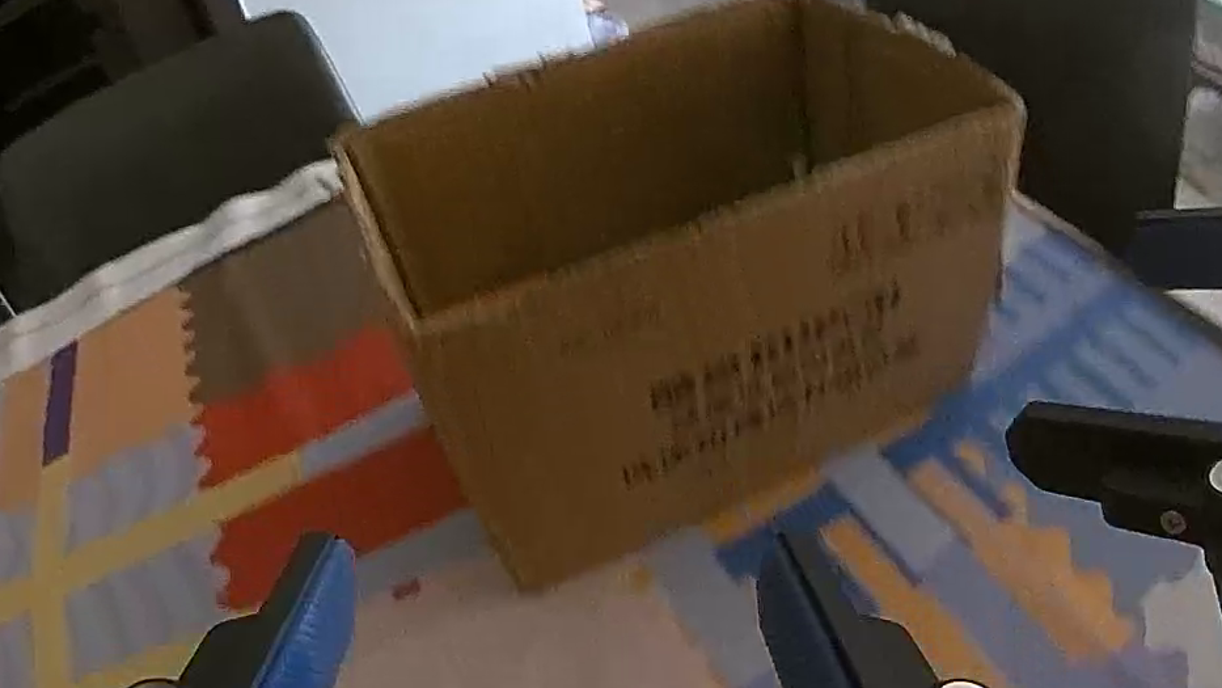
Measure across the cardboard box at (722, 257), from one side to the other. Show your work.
Physical span ≈ 19.6 cm
Edges: (639, 35), (802, 468)
Span in the image = √((802 − 639)² + (468 − 35)²) = 463 px
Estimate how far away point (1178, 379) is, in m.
0.305
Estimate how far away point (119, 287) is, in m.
0.578
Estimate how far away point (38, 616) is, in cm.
34.8
